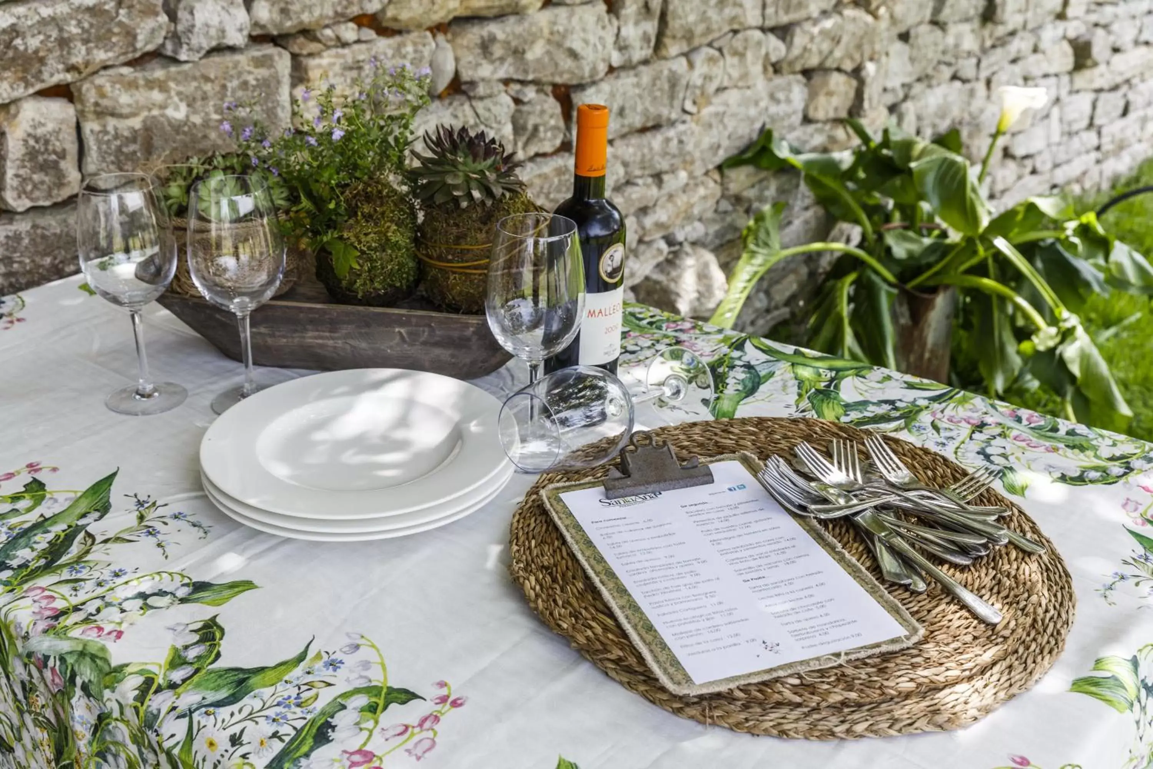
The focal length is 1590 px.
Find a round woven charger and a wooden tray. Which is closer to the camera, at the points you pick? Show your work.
Round woven charger: pixel (842, 689), depth ≈ 112.1 cm
Wooden tray: pixel (349, 332), depth ≈ 154.2 cm
Depths: 112.1 < 154.2
Closer to the camera: round woven charger
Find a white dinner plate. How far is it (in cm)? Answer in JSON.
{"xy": [362, 521], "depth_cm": 127.1}
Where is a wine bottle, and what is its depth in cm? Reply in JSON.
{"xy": [595, 249], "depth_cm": 144.4}
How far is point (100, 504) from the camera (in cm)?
133.9
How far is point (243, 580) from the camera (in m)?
1.25
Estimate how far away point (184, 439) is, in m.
1.44
